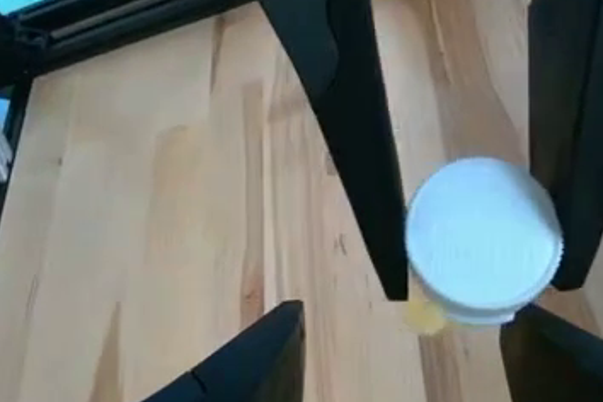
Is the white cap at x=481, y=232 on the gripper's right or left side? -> right
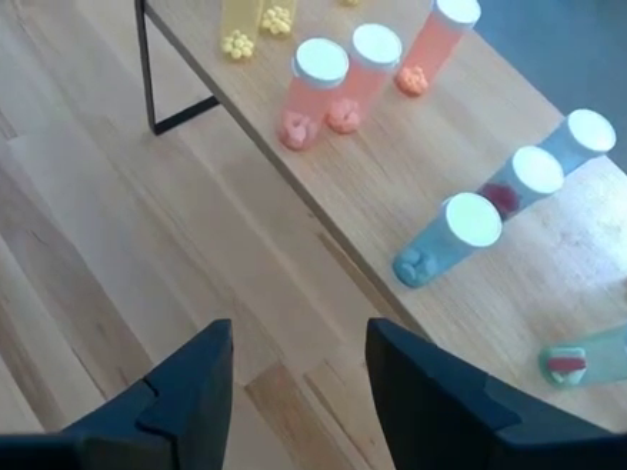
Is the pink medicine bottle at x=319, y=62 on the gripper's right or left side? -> right
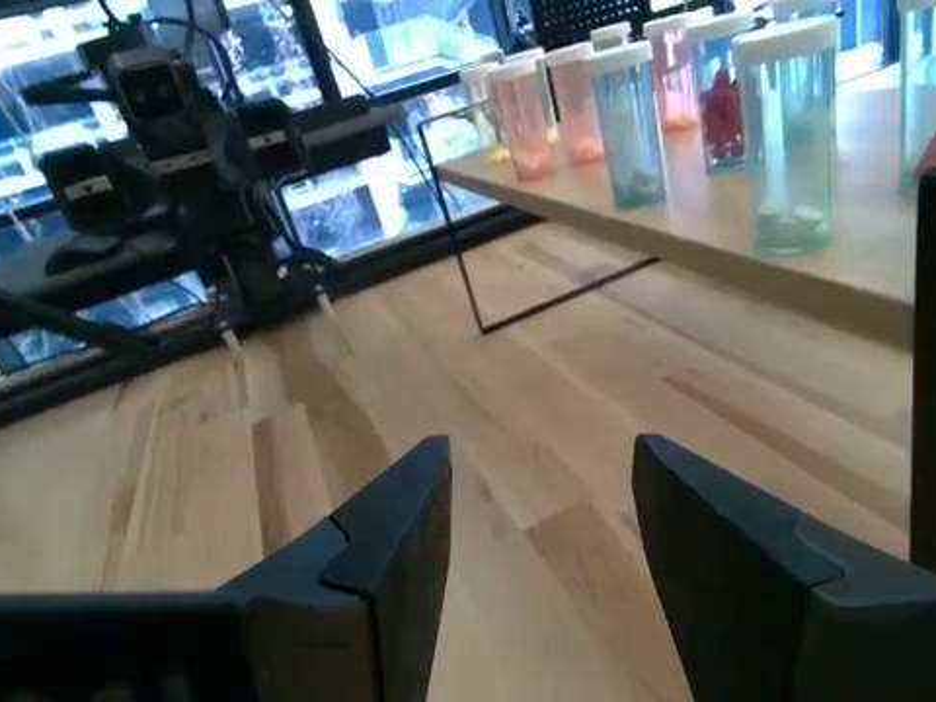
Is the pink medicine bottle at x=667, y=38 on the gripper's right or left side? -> right
